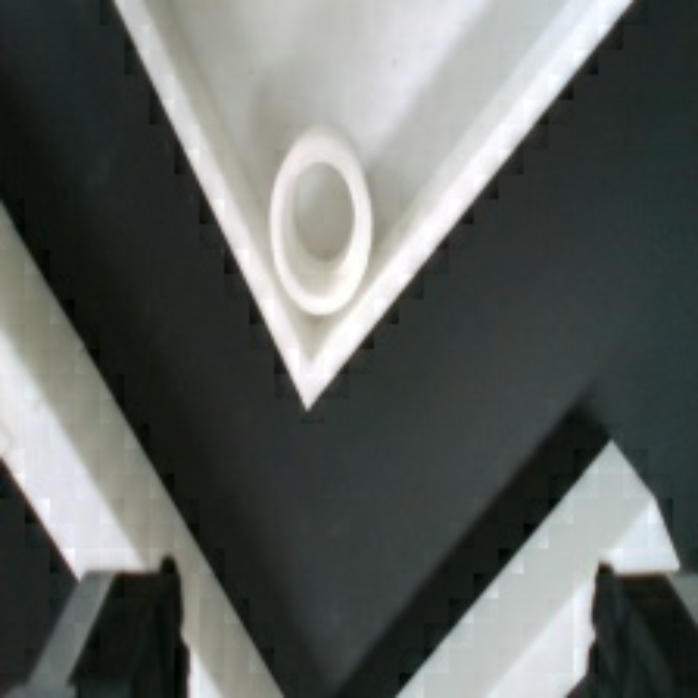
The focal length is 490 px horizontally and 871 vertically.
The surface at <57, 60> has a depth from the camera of 6.7 inches.
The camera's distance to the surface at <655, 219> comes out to 7.4 inches.
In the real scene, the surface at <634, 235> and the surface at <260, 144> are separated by 5.6 inches, point to point.
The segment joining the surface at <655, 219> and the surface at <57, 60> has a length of 8.6 inches.
